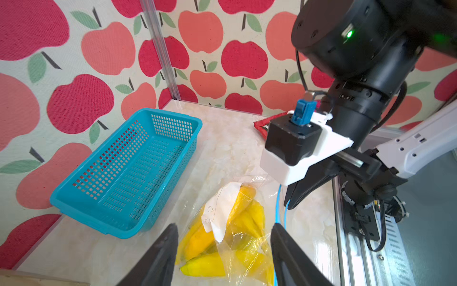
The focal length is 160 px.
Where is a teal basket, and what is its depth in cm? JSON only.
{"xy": [115, 193], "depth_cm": 48.6}
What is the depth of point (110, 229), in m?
0.322
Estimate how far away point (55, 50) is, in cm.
40.9
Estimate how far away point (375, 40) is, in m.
0.118
